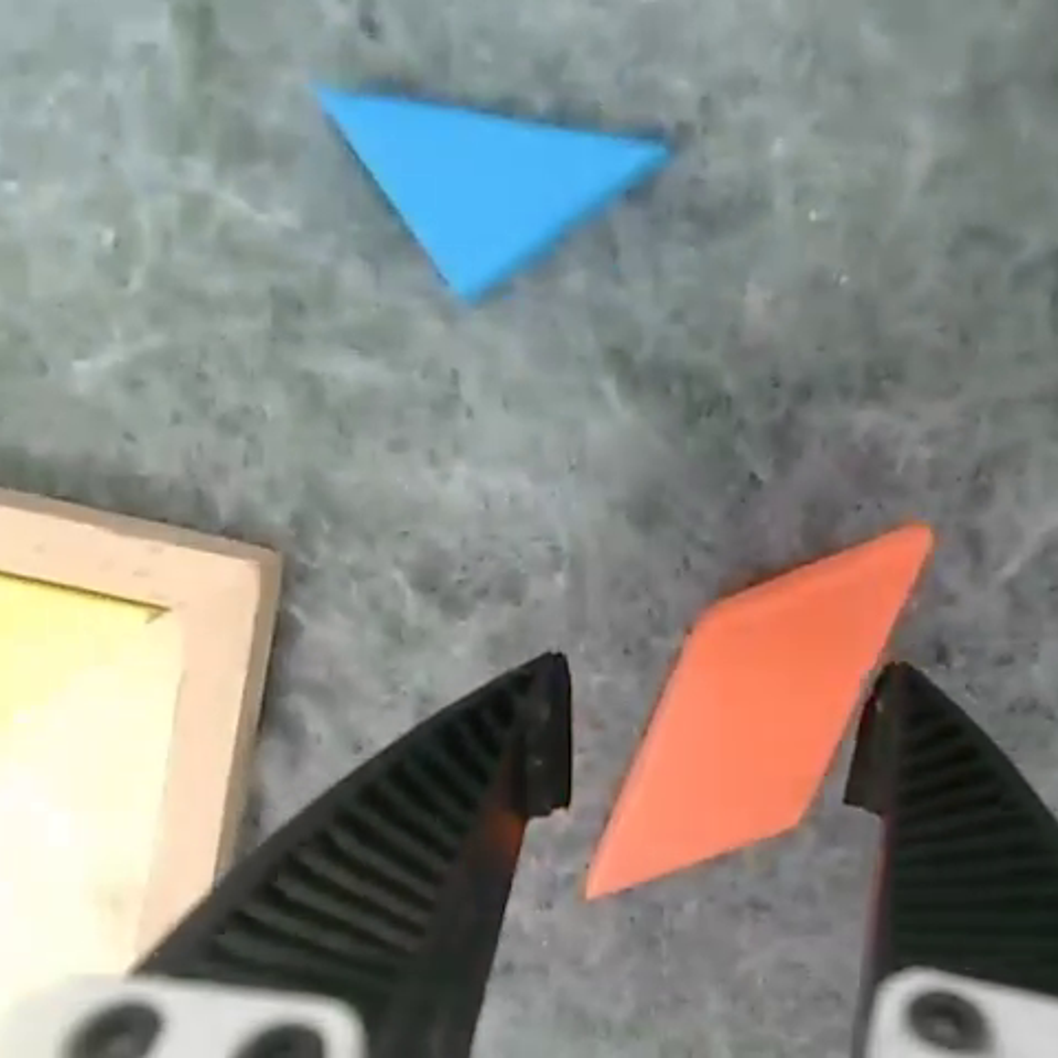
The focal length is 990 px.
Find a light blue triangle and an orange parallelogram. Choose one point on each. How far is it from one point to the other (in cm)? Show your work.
Light blue triangle: pixel (483, 173), depth ~ 13.3 cm
Orange parallelogram: pixel (761, 697), depth ~ 14.5 cm
Difference in the image plane ~ 8.2 cm
Depth difference = 14.5 - 13.3 = 1.2 cm
Straight-line distance = sqrt(difference in the image plane**2 + depth difference**2) = sqrt(8.2**2 + 1.2**2) = 8.3 cm
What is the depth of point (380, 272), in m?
0.143
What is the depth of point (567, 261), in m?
0.142
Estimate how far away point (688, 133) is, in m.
0.139
